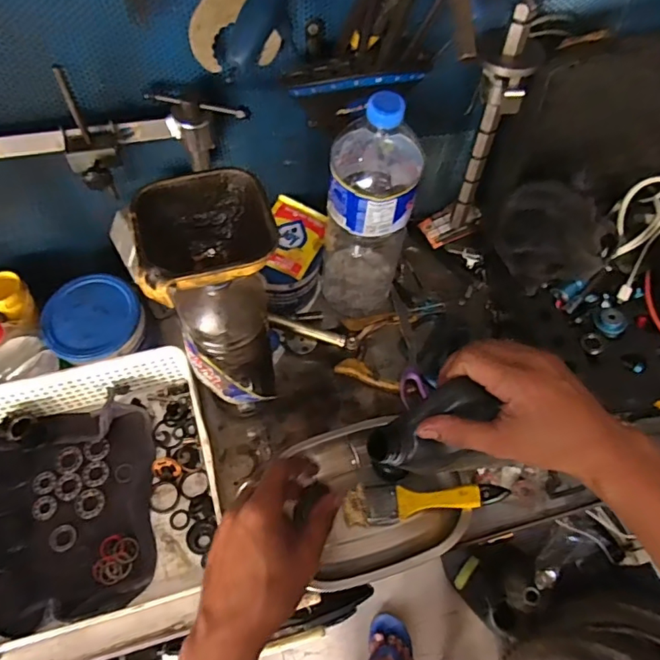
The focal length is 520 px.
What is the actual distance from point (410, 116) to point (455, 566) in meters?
1.080

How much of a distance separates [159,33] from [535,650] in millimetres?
1180

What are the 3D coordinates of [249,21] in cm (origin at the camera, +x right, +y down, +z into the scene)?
(-5.6, -21.5, 36.5)

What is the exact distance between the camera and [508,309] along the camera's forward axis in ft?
2.228

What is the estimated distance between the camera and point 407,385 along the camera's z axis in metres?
0.630

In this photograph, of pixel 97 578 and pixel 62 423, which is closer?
pixel 97 578

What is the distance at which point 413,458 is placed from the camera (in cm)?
45.3

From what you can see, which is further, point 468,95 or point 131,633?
point 468,95

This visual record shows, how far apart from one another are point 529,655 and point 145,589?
845 millimetres

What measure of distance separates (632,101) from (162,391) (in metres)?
0.625

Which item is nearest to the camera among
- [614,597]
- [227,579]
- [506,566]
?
[227,579]

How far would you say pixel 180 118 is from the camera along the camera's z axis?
480 millimetres

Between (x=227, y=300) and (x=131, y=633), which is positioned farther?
(x=131, y=633)

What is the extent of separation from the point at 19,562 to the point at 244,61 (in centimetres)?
51.8

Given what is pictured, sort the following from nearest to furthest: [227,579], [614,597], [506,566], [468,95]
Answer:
1. [227,579]
2. [468,95]
3. [614,597]
4. [506,566]

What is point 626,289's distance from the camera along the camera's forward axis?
0.645m

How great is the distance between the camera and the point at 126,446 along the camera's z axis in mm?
582

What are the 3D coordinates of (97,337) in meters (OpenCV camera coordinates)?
(-0.250, 0.008, 0.562)

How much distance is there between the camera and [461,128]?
24.25 inches

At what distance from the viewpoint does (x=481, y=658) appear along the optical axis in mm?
1217

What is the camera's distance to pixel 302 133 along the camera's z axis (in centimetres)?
56.1

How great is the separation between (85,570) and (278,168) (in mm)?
475

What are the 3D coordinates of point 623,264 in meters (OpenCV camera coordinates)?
(0.368, -0.082, 0.656)
